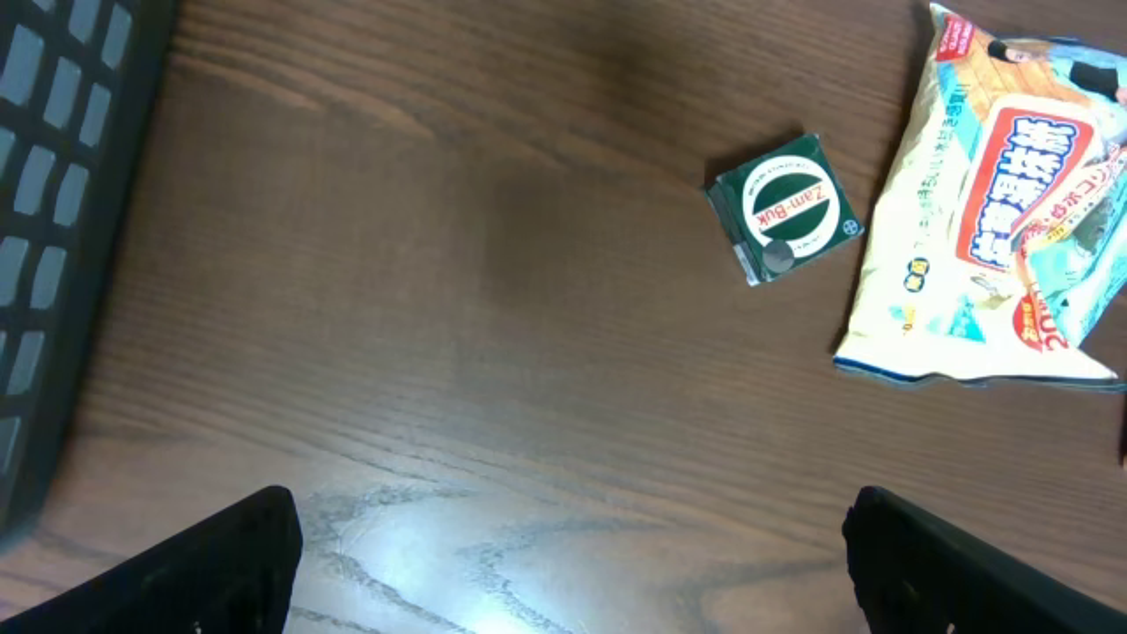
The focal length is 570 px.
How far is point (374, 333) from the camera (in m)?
0.298
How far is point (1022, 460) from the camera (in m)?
0.342
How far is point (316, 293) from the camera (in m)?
0.296
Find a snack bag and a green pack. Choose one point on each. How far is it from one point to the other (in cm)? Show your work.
Snack bag: pixel (995, 258), depth ~ 29.5 cm
Green pack: pixel (777, 199), depth ~ 30.4 cm
Offset across the image ~ 11.6 cm
Depth offset = 30.4 - 29.5 = 0.9 cm
Straight-line distance = sqrt(offset across the image**2 + depth offset**2) = sqrt(11.6**2 + 0.9**2) = 11.6 cm
